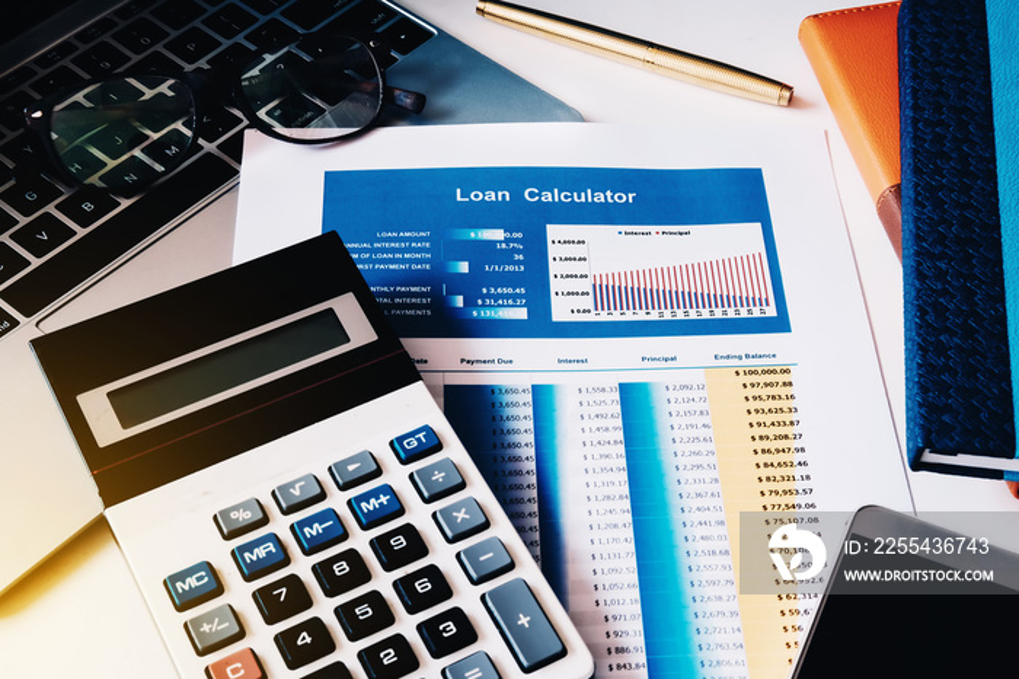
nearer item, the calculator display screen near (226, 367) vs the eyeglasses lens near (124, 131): calculator display screen
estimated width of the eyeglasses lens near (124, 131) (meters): 0.05
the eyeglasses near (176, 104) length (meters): 0.14
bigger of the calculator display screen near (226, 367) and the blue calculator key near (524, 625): calculator display screen
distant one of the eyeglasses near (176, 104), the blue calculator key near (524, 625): eyeglasses
